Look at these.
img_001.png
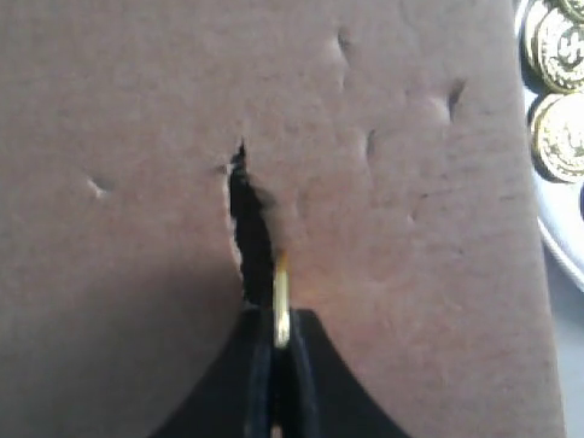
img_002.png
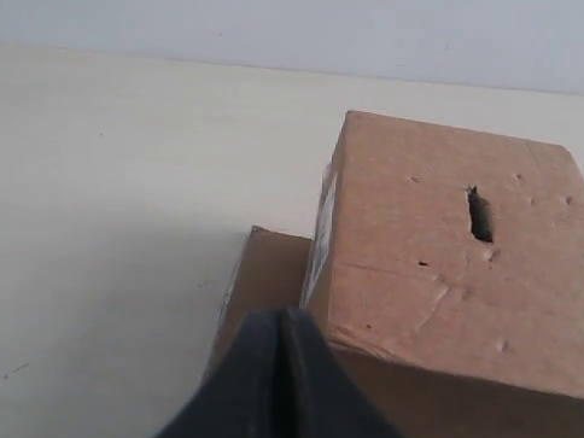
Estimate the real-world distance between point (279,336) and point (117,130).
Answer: 0.455 m
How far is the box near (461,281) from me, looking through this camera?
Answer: 0.251 m
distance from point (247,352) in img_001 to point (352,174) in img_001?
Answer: 0.053 m
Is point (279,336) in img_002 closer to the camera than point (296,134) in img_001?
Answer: yes
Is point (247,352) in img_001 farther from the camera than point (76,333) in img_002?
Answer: no
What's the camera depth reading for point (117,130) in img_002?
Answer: 0.521 m
